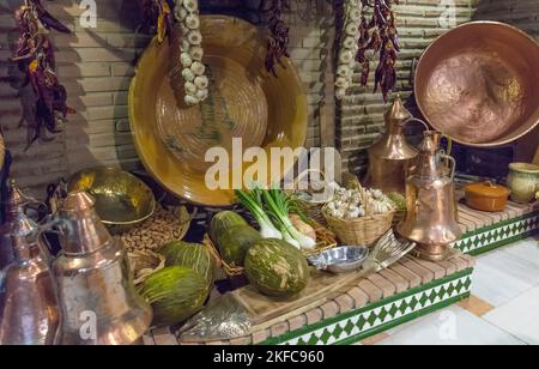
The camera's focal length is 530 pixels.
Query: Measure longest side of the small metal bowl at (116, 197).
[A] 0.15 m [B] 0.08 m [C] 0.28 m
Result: [C] 0.28 m
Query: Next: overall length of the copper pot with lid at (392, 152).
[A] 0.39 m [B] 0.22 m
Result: [A] 0.39 m
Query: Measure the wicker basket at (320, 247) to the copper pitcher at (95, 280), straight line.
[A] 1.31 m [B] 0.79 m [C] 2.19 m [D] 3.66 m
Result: [B] 0.79 m
